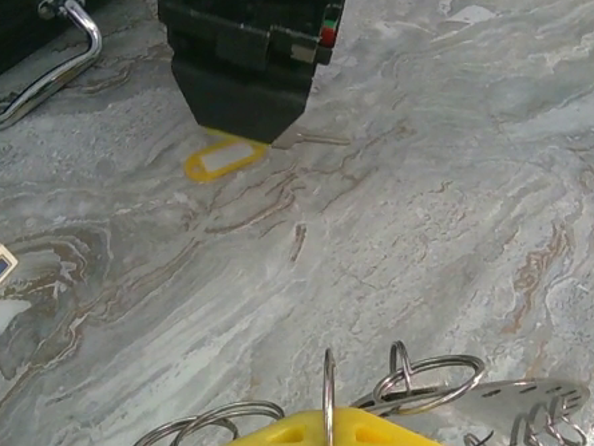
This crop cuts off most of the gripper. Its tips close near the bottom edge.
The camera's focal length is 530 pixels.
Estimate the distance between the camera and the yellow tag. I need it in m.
0.309m.

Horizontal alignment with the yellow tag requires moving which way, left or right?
Left.

